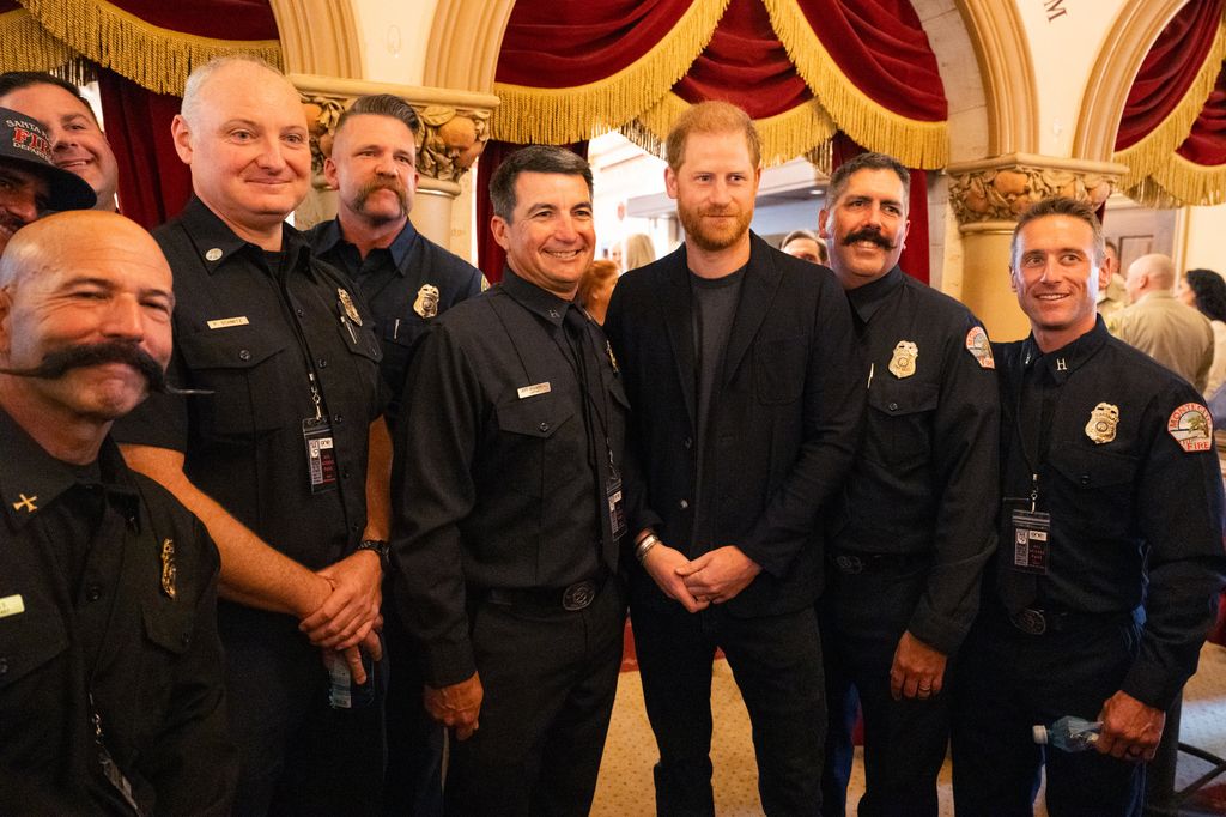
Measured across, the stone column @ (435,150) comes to 0.45 meters.
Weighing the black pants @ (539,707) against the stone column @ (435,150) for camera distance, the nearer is the black pants.
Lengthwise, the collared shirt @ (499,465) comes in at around 0.68 meters.
